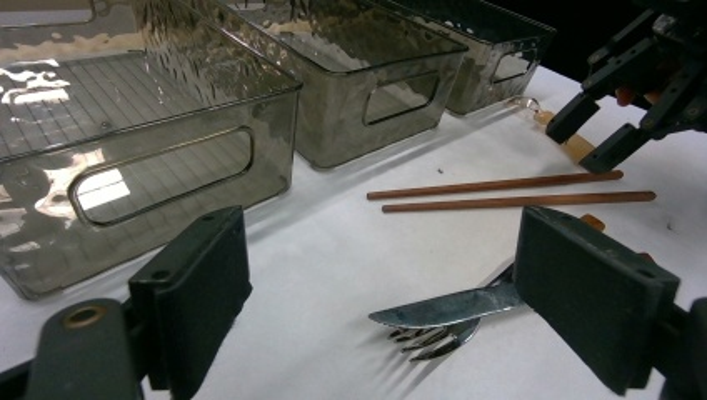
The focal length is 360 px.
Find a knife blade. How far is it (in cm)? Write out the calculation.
Location: (451, 309)
Edge pixels: (443, 295), (450, 324)
Apparent span = √((450 − 443)² + (324 − 295)²) = 30 px
Real span ≈ 1.5 cm
Distance = focal length × real span / apparent span = 360 × 1.5 / 30 = 18.0 cm
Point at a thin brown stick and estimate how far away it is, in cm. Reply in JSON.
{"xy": [572, 179], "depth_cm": 31.7}
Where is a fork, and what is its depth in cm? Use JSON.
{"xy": [452, 335], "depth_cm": 18.4}
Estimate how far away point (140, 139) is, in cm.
14.9
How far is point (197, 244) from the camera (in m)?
0.075
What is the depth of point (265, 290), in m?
0.188
